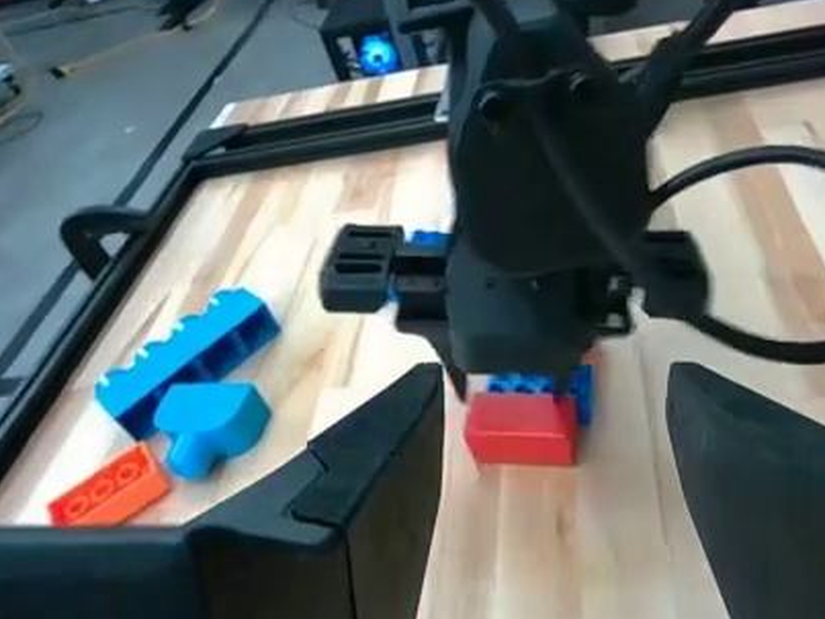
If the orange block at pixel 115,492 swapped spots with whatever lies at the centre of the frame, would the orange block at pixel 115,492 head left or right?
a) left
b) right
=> b
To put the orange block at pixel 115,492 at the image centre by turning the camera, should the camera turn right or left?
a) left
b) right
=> a
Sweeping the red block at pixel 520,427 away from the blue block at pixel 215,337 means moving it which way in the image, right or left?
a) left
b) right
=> b
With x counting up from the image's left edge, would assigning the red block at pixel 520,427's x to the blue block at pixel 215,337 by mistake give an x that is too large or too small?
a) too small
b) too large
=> b
